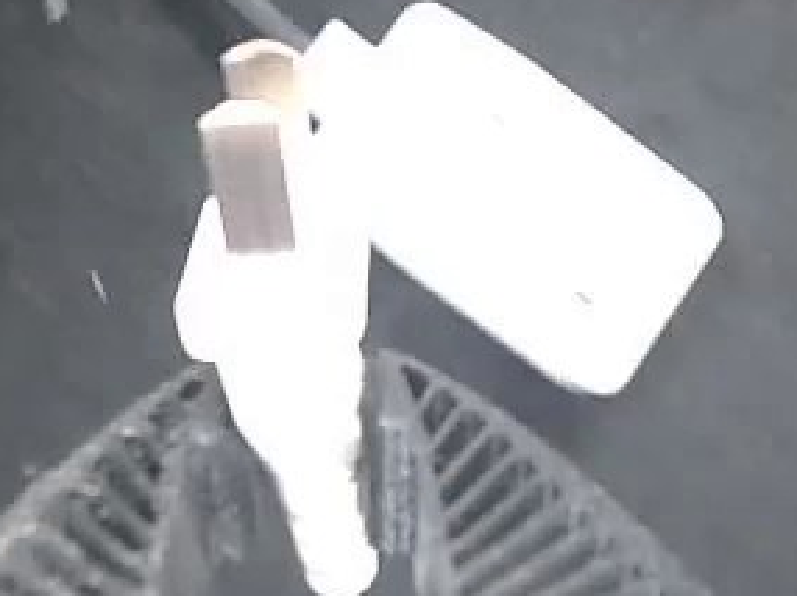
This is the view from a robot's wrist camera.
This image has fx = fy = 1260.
Depth estimate for the white socket block at column 528, row 207, please. No need to be exact.
Approximately 16 centimeters

Depth estimate for the white two-prong plug at column 268, row 321, please. No need to be exact.
Approximately 11 centimeters

teleop here, will the white socket block at column 528, row 207 fit between the pads at 1.5 centimeters open? True or false?
False

What's the real length of the white socket block at column 528, row 207, longest dimension? No need to be exact.
Approximately 5 centimeters

